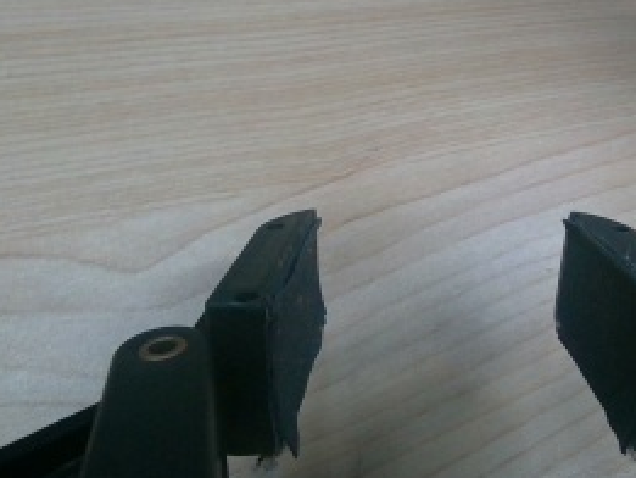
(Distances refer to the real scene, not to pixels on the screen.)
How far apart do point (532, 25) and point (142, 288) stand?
0.504 feet

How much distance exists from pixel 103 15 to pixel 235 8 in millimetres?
39

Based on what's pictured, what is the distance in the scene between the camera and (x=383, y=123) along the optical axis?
0.153 meters

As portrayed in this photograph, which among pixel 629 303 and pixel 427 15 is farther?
pixel 427 15

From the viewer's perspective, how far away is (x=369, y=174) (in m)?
0.144

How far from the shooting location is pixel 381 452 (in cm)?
10.8

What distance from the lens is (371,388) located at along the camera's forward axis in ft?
0.376

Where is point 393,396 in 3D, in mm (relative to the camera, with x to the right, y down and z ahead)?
(17, 34, 114)

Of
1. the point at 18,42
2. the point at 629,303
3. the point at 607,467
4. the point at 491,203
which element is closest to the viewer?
the point at 629,303

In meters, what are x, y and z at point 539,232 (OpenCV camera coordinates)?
(0.059, -0.002, 0.135)

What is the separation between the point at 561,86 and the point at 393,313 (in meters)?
0.100

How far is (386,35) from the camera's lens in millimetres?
172

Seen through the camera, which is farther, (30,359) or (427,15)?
(427,15)

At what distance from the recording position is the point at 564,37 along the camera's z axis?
0.577 feet

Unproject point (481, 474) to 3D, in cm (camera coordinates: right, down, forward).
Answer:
(3.4, 4.9, 10.5)

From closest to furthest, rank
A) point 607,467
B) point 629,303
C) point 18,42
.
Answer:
point 629,303
point 607,467
point 18,42

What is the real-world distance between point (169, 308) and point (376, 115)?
3.08 inches

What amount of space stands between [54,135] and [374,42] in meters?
0.096

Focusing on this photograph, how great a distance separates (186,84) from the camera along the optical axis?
0.158 metres

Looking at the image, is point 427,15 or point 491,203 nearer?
point 491,203

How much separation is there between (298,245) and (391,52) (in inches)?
4.02

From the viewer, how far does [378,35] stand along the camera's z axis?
0.564ft

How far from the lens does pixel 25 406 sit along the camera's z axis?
0.113 meters
